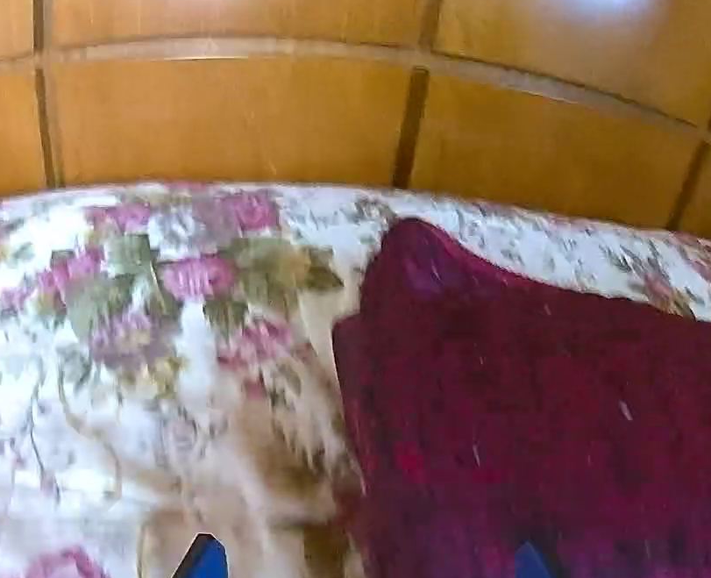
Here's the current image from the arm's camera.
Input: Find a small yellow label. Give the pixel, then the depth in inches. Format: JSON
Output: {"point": null, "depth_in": null}
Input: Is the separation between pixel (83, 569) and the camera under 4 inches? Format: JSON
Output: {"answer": false}
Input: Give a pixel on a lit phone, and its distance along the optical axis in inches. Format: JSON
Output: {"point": null, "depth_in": null}
